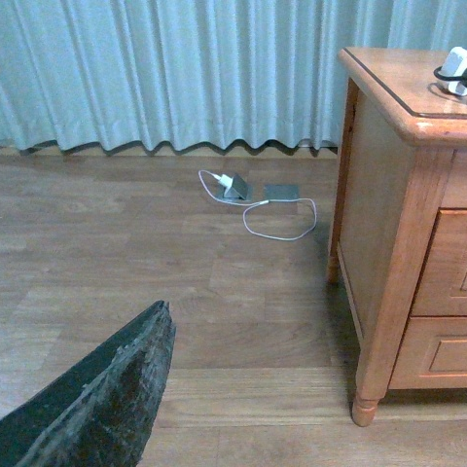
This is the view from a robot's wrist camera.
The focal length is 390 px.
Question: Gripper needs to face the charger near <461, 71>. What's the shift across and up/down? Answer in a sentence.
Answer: The end effector points straight at the charger near <461, 71> after shifting 15.9 centimeters right and 2.3 centimeters up.

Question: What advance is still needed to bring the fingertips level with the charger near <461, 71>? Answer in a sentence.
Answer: To be level with the charger near <461, 71>, the gripper must still advance 33.1 centimeters.

